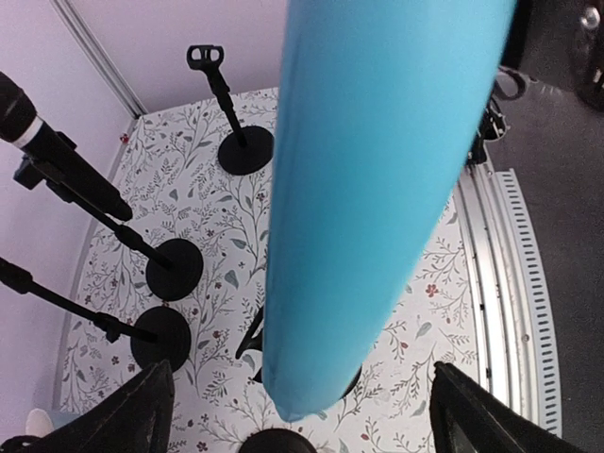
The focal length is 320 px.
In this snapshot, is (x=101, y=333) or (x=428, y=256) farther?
(x=101, y=333)

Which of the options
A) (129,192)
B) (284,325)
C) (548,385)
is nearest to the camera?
(284,325)

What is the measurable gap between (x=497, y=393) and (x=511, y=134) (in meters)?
0.46

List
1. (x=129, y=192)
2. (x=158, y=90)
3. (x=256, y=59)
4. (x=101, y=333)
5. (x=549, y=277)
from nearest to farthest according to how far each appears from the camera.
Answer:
(x=549, y=277), (x=101, y=333), (x=129, y=192), (x=256, y=59), (x=158, y=90)

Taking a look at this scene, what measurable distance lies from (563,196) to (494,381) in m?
0.34

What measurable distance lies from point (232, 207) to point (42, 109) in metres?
0.46

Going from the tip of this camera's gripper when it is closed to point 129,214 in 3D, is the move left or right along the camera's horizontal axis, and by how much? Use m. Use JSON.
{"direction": "left", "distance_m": 0.201}

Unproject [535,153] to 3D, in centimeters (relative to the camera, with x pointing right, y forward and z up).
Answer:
(44.2, 48.1, 12.9)

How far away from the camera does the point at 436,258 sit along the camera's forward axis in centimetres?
43.9

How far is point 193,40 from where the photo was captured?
624mm

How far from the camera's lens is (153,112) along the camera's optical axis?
824mm

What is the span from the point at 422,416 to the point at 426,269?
0.675 ft

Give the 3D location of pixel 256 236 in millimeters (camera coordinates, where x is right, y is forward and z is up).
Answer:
(-69, 516, -23)

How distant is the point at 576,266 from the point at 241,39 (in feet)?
2.56

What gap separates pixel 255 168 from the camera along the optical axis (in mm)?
577

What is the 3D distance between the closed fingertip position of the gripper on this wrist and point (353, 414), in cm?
34.0

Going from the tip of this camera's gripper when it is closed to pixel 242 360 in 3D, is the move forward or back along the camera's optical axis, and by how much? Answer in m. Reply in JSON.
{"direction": "forward", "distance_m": 0.330}

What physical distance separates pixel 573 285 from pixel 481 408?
484 mm

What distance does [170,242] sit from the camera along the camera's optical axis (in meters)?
0.53

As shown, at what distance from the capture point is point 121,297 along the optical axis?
20.13 inches

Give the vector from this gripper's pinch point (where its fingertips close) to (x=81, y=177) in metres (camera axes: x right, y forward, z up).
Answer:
(-0.216, 0.174, 0.096)

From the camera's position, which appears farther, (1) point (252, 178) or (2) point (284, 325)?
(1) point (252, 178)

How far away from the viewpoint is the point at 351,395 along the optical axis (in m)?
0.38

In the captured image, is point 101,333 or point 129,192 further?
point 129,192

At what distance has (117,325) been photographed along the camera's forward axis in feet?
1.13

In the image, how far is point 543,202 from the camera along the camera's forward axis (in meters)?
0.44

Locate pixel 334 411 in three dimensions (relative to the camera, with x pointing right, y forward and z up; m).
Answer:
(0.046, 0.368, -0.245)
